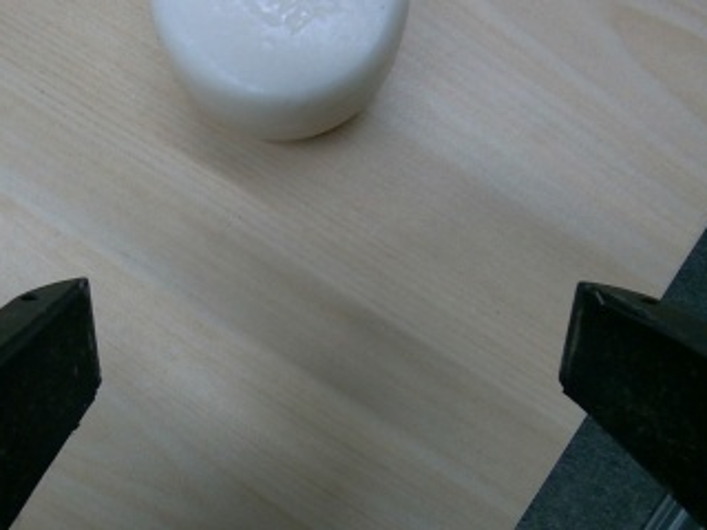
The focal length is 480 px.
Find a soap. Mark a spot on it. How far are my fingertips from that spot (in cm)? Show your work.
Where the fingertips would meet: at (324, 292), depth ≈ 11.2 cm
Soap: at (281, 58), depth ≈ 11.3 cm
Ahead = object depth − fingertip depth = 11.3 − 11.2 = 0.1 cm
Right of the fingertips ≈ -1.0 cm
Down from the fingertips ≈ -5.5 cm
Straight-line distance = √(ahead² + right² + down²) = √(0.1² + (-1.0)² + (-5.5)²) = 5.6 cm
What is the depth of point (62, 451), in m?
0.152
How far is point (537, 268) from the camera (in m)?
0.146
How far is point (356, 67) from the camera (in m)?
0.115
